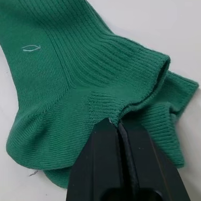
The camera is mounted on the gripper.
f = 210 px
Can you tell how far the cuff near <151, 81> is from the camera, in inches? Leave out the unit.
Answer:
4.3
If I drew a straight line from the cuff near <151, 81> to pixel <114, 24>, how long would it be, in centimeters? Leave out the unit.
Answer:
7.1
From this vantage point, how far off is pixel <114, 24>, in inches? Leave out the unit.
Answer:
6.3
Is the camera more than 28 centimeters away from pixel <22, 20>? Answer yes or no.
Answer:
no
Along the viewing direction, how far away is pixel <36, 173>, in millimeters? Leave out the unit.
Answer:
120
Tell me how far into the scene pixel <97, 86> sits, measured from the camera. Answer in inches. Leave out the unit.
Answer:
5.1
